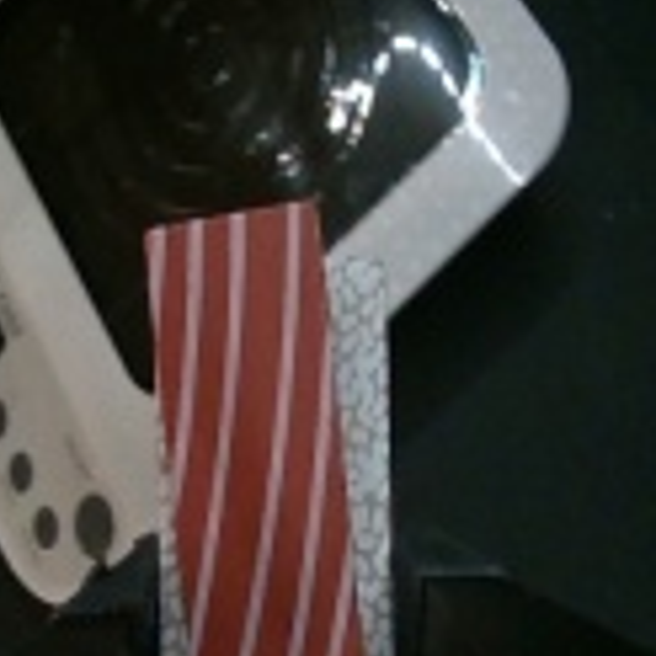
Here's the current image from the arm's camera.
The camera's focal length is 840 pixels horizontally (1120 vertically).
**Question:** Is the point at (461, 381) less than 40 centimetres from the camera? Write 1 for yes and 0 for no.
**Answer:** 1

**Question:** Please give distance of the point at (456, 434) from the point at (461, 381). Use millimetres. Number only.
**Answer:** 13

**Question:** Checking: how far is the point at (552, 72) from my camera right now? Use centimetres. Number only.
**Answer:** 24.2

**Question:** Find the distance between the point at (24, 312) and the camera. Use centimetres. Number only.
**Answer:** 25.4

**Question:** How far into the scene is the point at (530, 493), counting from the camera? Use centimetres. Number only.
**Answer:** 24.9

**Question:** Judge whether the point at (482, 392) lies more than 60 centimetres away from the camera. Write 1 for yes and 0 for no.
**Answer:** 0

